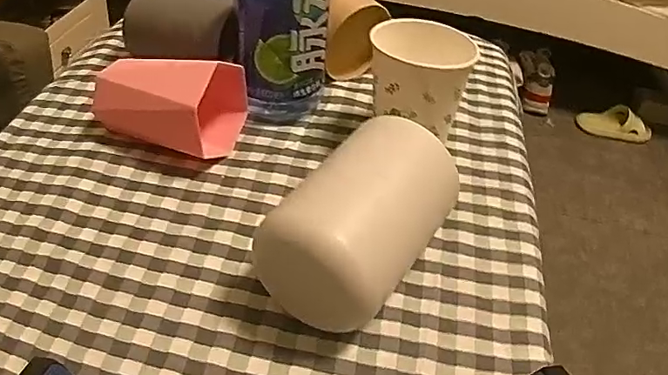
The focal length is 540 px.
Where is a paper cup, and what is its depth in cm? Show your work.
Position in the image: (428, 90)
Edges: (373, 55), (462, 90)
Size in pixels = √((462 − 373)² + (90 − 55)²) = 96 px
Physical size ≈ 6.0 cm
Depth = focal length × physical size / size in pixels = 540 × 6.0 / 96 = 33.8 cm
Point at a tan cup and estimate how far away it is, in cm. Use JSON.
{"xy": [355, 11], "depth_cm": 39.1}
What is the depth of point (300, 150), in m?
0.371
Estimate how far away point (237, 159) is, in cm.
36.2
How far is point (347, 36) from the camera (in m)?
0.424
